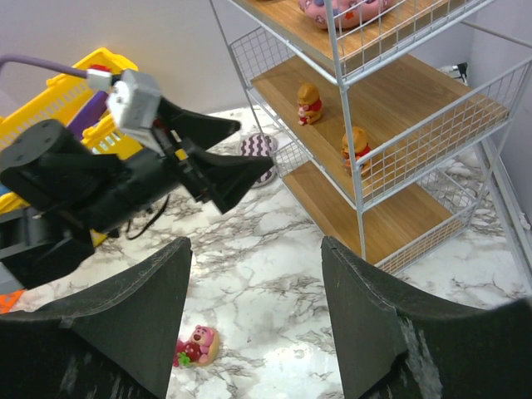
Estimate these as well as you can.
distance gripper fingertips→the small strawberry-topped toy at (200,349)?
Approximately 43.8 cm.
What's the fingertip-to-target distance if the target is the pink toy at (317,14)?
Roughly 15.9 cm.
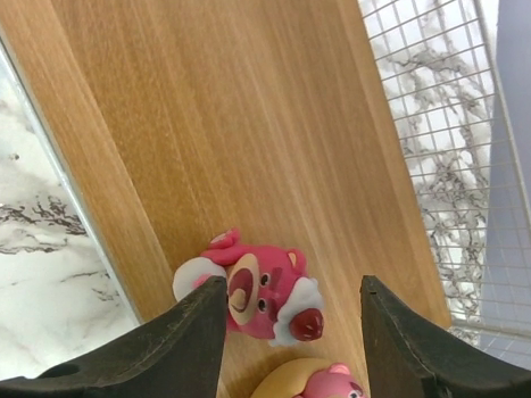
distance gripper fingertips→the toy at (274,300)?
Approximately 1.8 cm.
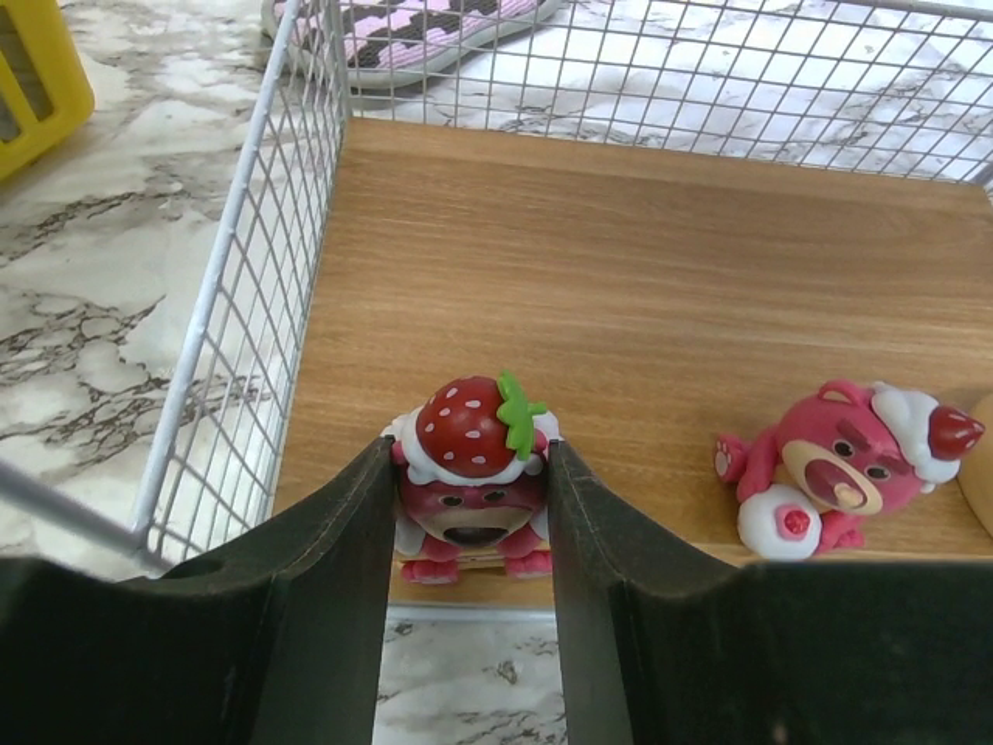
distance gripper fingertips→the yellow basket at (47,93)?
Approximately 21.2 cm.
